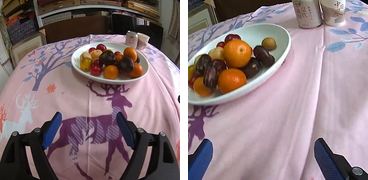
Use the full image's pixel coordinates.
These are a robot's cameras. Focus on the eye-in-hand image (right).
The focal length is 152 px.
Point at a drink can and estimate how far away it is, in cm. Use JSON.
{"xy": [306, 9], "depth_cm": 29.1}
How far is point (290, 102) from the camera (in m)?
0.21
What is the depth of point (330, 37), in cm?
27.8
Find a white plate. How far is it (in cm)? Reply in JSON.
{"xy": [283, 35], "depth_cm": 28.7}
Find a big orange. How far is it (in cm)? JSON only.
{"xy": [237, 53], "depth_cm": 22.5}
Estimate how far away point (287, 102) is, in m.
0.21
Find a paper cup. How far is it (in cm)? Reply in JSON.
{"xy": [333, 6], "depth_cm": 26.1}
